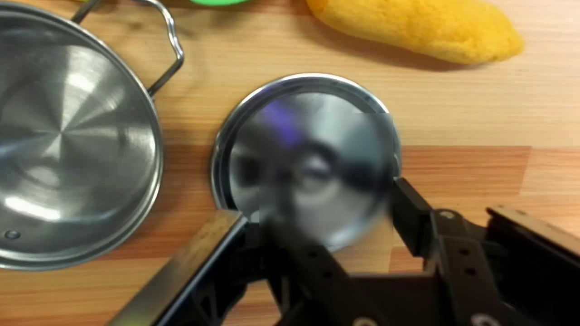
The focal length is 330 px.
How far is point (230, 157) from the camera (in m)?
0.161
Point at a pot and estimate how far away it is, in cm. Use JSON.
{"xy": [68, 136], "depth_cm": 14.5}
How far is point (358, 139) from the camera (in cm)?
16.6
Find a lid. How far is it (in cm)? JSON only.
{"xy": [312, 131], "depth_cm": 16.2}
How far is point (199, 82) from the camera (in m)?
0.153
